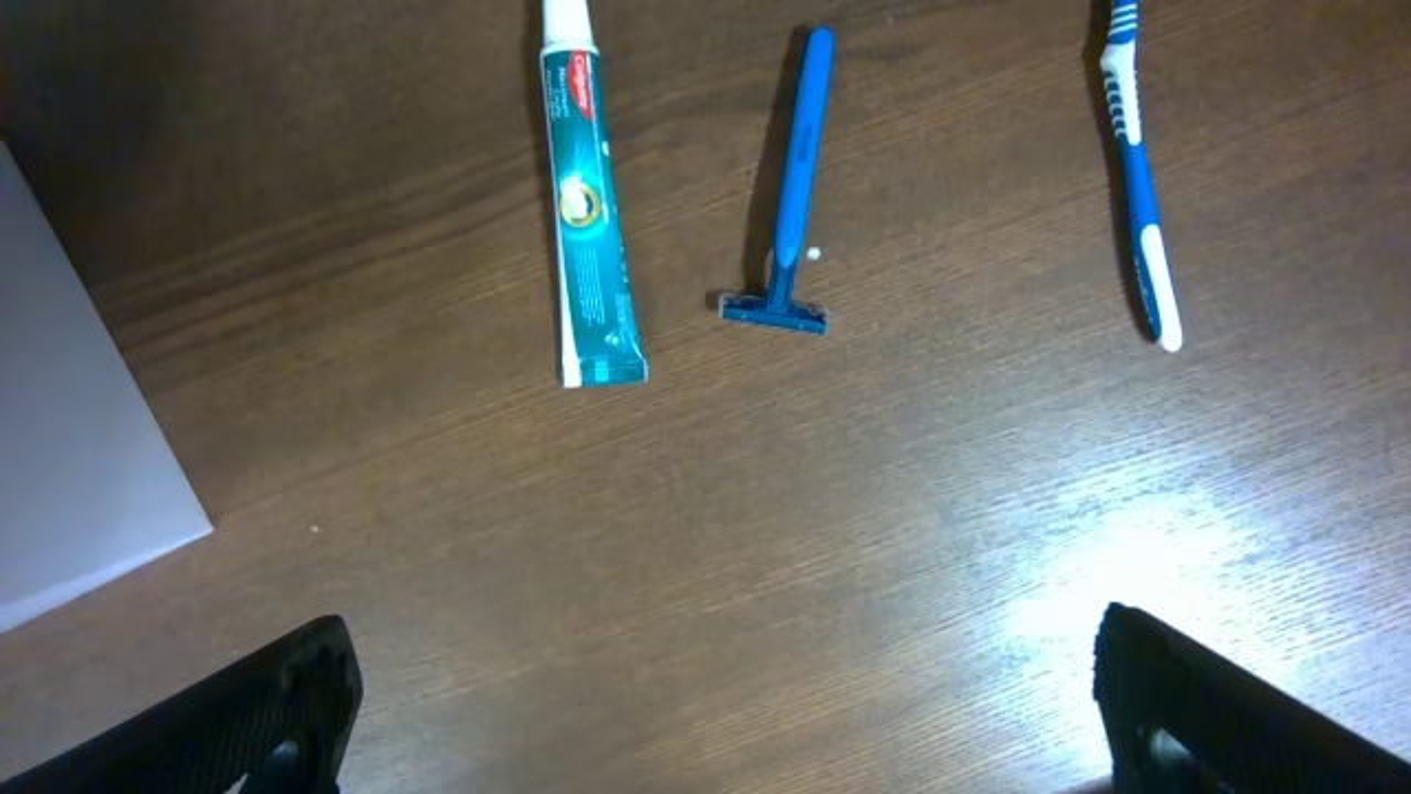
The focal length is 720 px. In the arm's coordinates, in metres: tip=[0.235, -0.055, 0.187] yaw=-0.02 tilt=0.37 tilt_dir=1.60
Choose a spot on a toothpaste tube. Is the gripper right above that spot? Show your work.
Toothpaste tube: at (605, 360)
Going straight down, the gripper lands at: (710, 452)
Gap right in the picture ~ -0.042 m
Gap up in the picture ~ 0.037 m
Picture right, in the arm's axes = (cos(yaw), sin(yaw)) = (cos(-0.02), sin(-0.02)) = (1.000, -0.020)
Picture up, in the arm's axes = (-sin(yaw), cos(yaw)) = (0.020, 1.000)
Move = gap right * picture right + gap up * picture up = -0.042 * (1.000, -0.020) + 0.037 * (0.020, 1.000) = (-0.041, 0.038) m
Goal = tip + move = (0.235, -0.055) + (-0.041, 0.038) = (0.194, -0.017) m
Distance to move = sqrt((-0.041)**2 + 0.038**2) = 0.056 m
Lined up (within 0.02 m)? 0.056 >= 0.02, so no
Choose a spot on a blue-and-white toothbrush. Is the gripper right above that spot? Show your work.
Blue-and-white toothbrush: at (1118, 56)
Going straight down, the gripper lands at: (710, 452)
Gap right in the picture ~ 0.154 m
Gap up in the picture ~ 0.153 m
Picture right, in the arm's axes = (cos(yaw), sin(yaw)) = (cos(-0.02), sin(-0.02)) = (1.000, -0.020)
Picture up, in the arm's axes = (-sin(yaw), cos(yaw)) = (0.020, 1.000)
Move = gap right * picture right + gap up * picture up = 0.154 * (1.000, -0.020) + 0.153 * (0.020, 1.000) = (0.157, 0.150) m
Goal = tip + move = (0.235, -0.055) + (0.157, 0.150) = (0.392, 0.095) m
Distance to move = sqrt(0.157**2 + 0.150**2) = 0.217 m
Lined up (within 0.02 m)? 0.217 >= 0.02, so no
